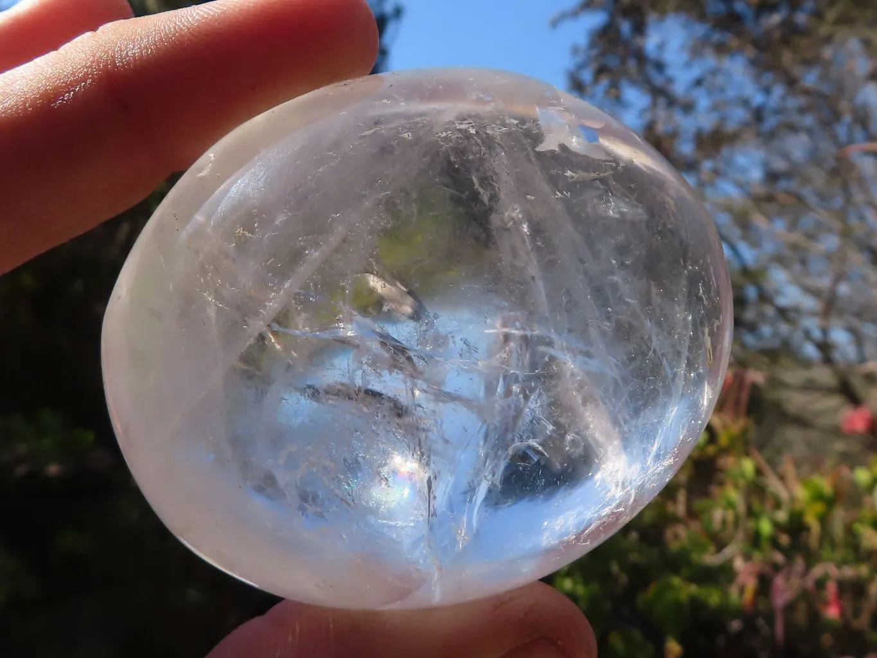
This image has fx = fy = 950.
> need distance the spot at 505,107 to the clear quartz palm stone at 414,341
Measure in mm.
I'd say 27 millimeters.
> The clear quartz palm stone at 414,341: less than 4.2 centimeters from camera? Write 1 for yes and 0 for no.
0
